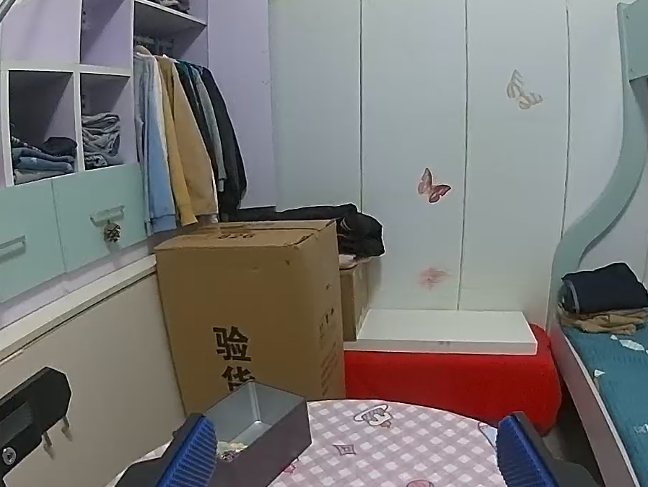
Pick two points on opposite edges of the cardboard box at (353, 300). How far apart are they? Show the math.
Physical size ≈ 27.2 cm
Edge pixels: (350, 341), (357, 262)
Size in the image = √((357 − 350)² + (341 − 262)²) = 79 px
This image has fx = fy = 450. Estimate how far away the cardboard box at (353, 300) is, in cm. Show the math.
Distance from the camera = focal length × physical size / size in the image = 450 × 27.2 / 79 = 154.9 cm
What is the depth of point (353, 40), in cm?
148.6
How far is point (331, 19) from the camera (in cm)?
146.8
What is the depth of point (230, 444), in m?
0.514
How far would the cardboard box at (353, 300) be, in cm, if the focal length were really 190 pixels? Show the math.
Distance from the camera = focal length × physical size / size in the image = 190 × 27.2 / 79 = 65.4 cm
